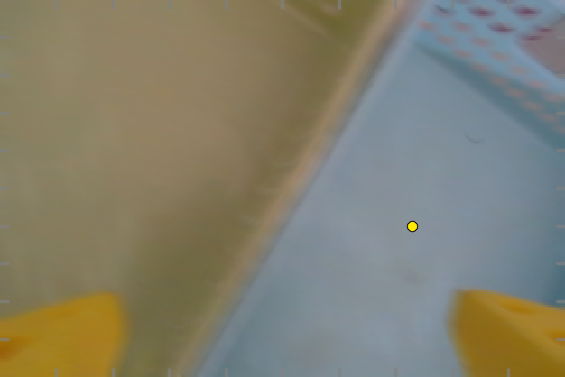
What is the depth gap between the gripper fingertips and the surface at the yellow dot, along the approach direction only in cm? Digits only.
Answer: 12.7
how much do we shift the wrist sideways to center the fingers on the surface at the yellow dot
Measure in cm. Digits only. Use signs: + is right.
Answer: +8.1
